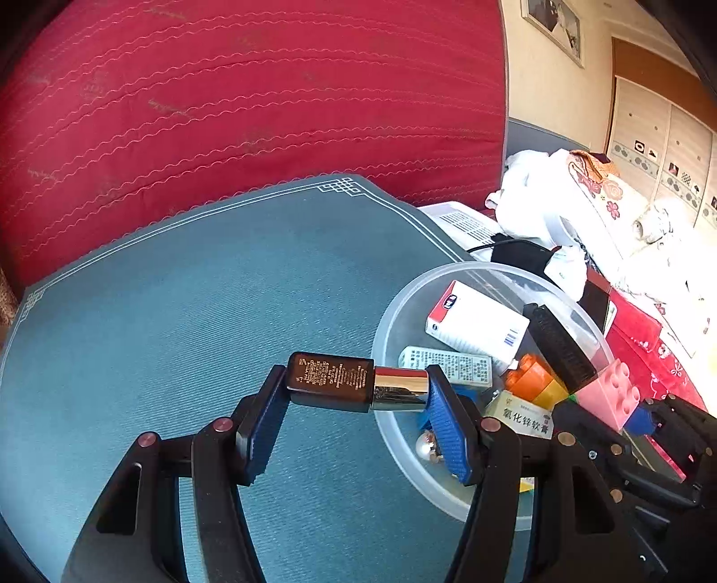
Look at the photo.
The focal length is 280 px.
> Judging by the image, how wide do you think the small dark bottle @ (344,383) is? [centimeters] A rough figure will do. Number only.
2
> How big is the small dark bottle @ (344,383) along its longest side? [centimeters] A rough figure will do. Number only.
6
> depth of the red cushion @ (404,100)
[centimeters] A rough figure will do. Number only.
57
